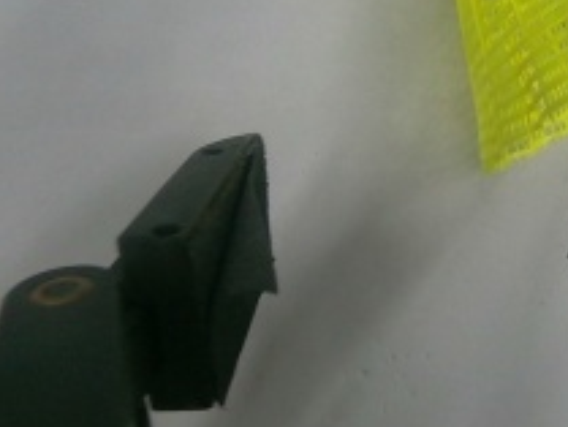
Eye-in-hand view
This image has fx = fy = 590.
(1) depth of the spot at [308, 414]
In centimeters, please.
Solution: It's roughly 13.4 cm from the lens.
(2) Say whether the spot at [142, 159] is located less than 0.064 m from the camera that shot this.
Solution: No
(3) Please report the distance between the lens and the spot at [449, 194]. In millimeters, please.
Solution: That's 131 mm.
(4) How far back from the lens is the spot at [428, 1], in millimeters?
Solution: The depth is 127 mm.
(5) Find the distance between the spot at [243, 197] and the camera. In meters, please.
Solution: The camera is 0.096 m from the spot at [243, 197].
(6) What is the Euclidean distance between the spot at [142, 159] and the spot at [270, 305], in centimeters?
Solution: It's about 4.0 cm.
